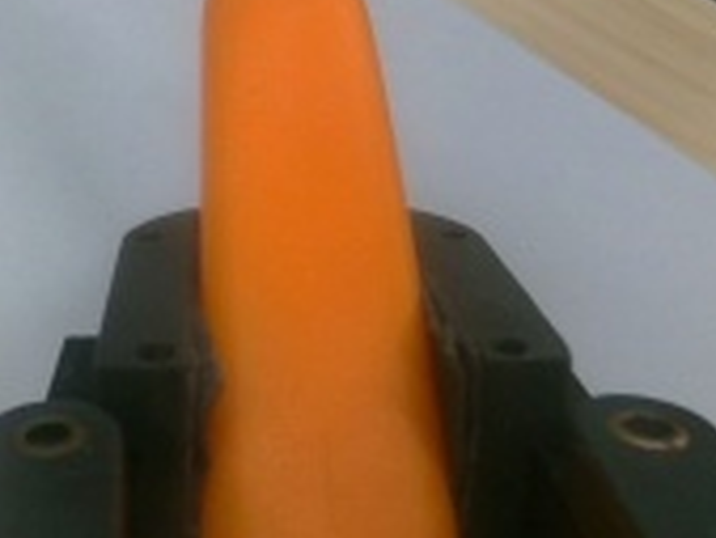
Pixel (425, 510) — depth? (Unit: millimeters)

76 mm

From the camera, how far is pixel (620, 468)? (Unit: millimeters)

69 mm

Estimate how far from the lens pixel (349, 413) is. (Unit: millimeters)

78 mm

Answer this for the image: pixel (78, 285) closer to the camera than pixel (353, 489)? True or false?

false

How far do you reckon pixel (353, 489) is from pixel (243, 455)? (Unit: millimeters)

10 mm

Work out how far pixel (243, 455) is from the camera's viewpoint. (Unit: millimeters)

78 mm

